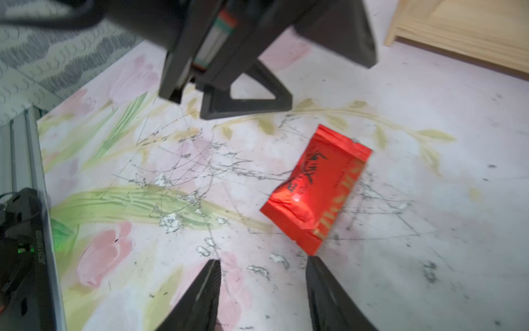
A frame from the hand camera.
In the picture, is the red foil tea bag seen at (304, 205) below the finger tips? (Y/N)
N
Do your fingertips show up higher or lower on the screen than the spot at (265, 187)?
lower
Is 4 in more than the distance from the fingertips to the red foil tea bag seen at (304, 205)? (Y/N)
Y
